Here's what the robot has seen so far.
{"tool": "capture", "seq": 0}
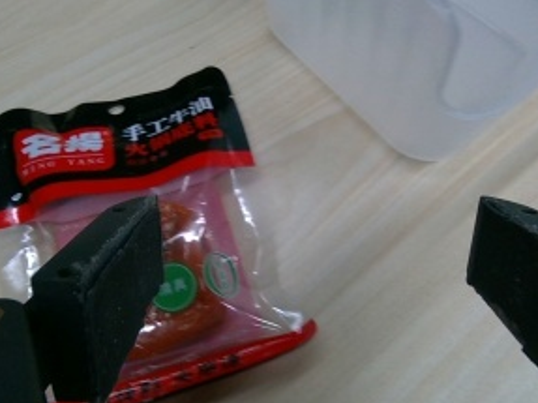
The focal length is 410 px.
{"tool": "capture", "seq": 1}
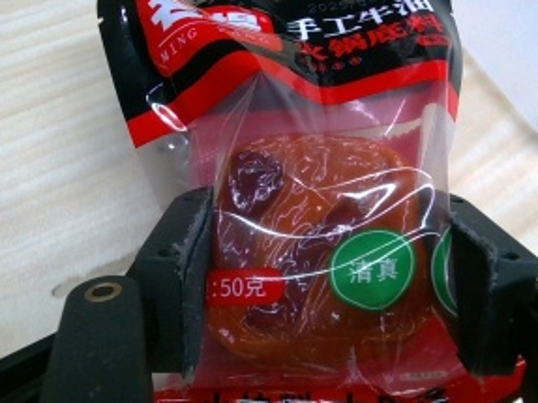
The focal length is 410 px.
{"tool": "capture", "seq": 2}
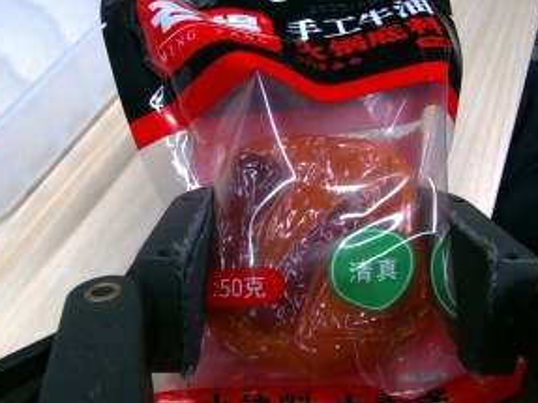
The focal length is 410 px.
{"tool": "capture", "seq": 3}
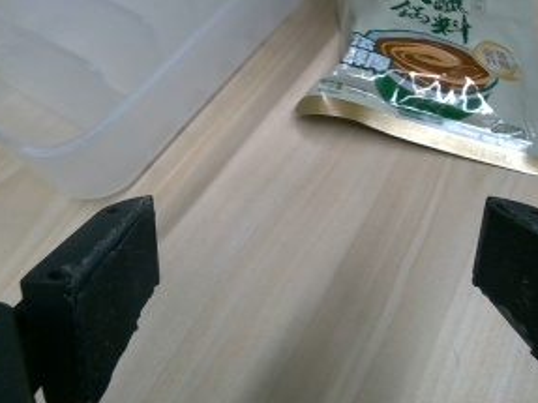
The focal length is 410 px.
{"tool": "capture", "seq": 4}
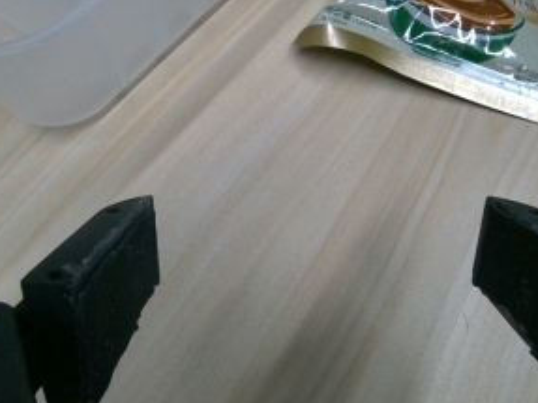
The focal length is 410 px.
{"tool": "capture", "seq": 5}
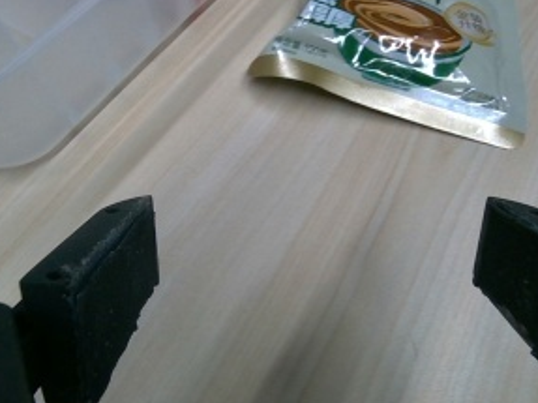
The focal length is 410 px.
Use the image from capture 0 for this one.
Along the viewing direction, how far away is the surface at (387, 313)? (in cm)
16.8

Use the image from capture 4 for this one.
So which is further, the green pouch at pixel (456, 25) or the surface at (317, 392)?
green pouch at pixel (456, 25)

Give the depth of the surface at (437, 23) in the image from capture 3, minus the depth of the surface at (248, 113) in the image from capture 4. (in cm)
5.6

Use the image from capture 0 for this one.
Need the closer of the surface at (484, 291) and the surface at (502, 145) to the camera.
surface at (484, 291)

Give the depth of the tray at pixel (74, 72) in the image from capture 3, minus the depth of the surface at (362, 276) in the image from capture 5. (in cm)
2.2

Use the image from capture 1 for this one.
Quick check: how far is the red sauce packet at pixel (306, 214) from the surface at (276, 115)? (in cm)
2.4

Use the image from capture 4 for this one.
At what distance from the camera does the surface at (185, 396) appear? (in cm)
12.3

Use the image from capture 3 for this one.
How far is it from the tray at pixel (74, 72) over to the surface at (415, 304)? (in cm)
16.8

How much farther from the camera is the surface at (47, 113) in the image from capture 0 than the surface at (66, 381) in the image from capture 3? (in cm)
14.5

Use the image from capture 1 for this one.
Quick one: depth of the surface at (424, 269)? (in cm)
7.7

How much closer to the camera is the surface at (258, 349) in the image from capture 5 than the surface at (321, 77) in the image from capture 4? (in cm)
3.8

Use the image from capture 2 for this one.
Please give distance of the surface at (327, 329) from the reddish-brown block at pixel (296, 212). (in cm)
2.4

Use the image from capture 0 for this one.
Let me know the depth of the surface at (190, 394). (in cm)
15.7

